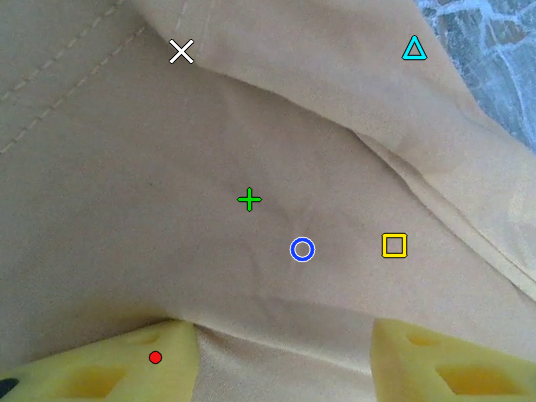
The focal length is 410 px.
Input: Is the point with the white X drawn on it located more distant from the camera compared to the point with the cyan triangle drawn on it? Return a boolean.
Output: False
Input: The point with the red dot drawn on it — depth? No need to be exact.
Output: Approximately 3 in
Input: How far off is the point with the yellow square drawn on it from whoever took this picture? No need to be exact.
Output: Approximately 5 in
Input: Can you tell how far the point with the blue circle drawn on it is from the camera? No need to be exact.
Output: Approximately 4 in
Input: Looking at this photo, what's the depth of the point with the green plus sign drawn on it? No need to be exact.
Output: Approximately 4 in
